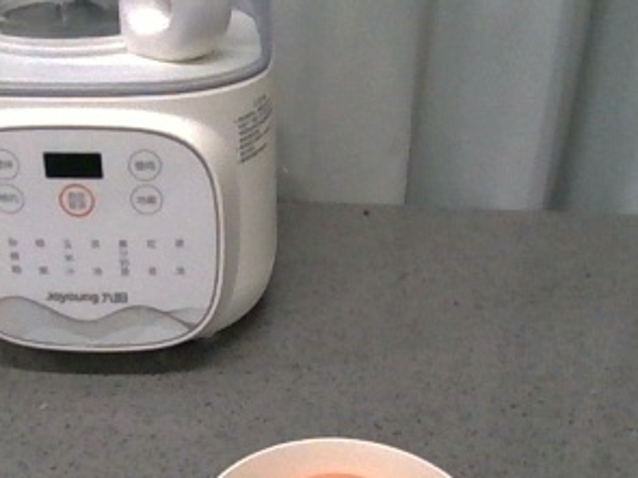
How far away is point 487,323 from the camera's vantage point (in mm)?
561

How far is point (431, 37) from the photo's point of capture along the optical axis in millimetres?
706

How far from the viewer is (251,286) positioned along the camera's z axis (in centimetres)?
50.3

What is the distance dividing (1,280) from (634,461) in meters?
0.345

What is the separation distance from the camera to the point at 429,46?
27.86 inches

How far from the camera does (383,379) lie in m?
0.497

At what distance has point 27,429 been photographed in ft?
1.444

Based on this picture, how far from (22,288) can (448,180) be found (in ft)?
1.325

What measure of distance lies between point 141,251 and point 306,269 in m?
0.186

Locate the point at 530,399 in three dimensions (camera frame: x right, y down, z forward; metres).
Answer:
(0.118, 0.090, 0.487)

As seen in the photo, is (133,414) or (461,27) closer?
(133,414)

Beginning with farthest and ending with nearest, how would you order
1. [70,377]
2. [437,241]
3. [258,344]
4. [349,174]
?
[349,174] → [437,241] → [258,344] → [70,377]

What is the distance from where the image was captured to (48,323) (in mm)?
465

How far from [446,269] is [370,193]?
14.0cm

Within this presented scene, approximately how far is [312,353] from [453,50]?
30.5 cm

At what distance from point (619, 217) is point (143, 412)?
17.16 inches

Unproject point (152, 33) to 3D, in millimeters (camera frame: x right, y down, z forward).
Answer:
(-86, -105, 447)

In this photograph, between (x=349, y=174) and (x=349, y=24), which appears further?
(x=349, y=174)

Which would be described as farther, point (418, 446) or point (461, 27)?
point (461, 27)

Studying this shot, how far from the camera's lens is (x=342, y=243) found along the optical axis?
658 millimetres

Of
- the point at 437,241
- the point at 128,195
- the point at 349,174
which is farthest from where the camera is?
the point at 349,174

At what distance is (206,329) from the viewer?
48.7 cm

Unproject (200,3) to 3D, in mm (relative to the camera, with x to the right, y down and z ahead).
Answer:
(-60, -116, 435)
